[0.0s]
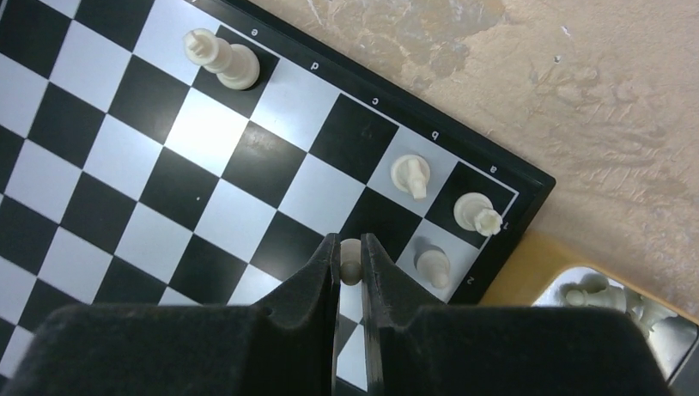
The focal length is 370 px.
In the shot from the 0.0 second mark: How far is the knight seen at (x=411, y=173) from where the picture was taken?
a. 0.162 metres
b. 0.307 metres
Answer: a. 0.162 metres
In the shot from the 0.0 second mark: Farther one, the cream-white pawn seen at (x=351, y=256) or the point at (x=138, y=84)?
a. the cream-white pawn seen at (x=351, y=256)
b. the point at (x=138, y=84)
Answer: b. the point at (x=138, y=84)
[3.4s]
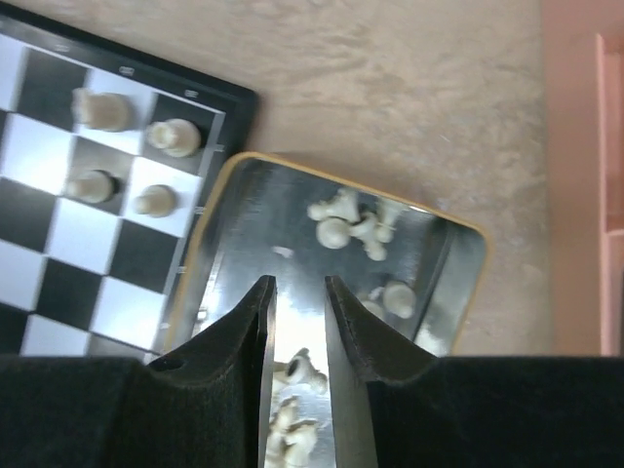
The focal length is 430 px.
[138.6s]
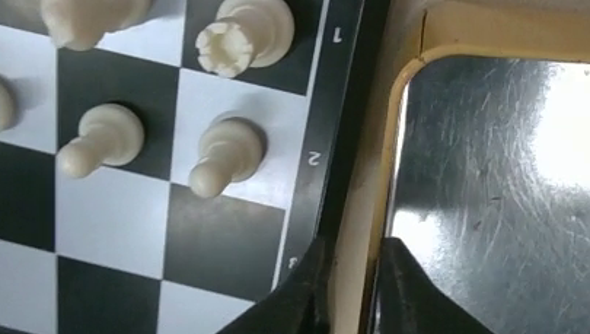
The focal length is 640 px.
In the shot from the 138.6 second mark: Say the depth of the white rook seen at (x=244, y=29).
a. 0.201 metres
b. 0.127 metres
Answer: b. 0.127 metres
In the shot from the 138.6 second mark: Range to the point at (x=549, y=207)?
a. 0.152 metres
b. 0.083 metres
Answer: a. 0.152 metres
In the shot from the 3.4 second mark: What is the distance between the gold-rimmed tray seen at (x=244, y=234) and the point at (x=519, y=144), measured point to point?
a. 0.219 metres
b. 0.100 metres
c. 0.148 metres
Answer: c. 0.148 metres
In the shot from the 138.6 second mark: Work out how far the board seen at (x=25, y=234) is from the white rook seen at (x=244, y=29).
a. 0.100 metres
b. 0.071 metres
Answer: a. 0.100 metres
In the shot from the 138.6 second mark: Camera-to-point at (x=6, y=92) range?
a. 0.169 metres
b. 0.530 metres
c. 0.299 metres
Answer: a. 0.169 metres
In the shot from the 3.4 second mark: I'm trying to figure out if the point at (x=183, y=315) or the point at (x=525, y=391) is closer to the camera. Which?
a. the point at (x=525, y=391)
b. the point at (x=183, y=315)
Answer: a. the point at (x=525, y=391)
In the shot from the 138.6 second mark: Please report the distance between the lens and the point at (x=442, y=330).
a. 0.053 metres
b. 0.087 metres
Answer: b. 0.087 metres
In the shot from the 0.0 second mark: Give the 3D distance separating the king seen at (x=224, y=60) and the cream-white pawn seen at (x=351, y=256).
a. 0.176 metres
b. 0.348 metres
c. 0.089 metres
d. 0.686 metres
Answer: c. 0.089 metres
